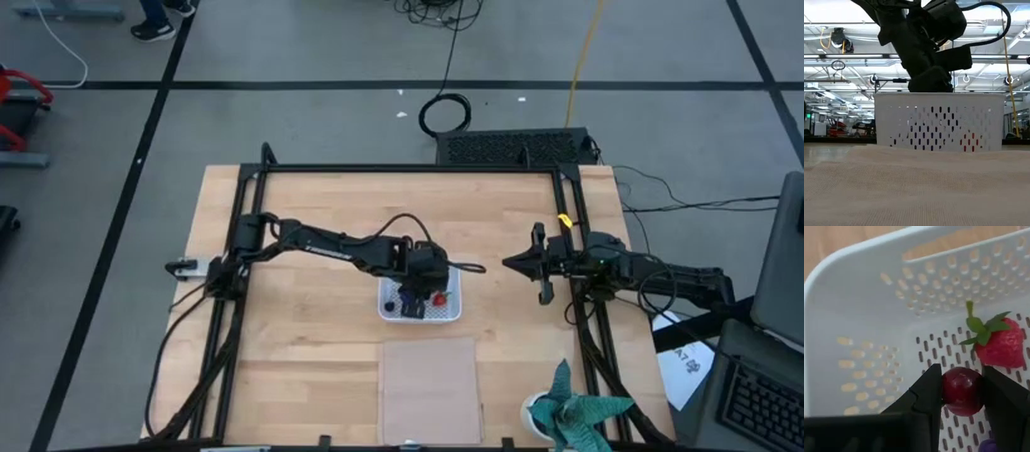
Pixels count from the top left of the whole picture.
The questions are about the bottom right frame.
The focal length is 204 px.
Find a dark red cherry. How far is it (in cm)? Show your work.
Position in the image: (962, 390)
Endpoints: (962, 367), (962, 415)
Apparent size = 415 - 367 = 48 px
Real size ≈ 2.2 cm
Distance = focal length · real size / apparent size = 204 · 2.2 / 48 = 9.3 cm
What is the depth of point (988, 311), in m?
0.137
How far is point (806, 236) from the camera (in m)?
0.176
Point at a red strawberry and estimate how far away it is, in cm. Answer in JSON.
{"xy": [999, 344], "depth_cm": 11.4}
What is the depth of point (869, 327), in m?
0.107
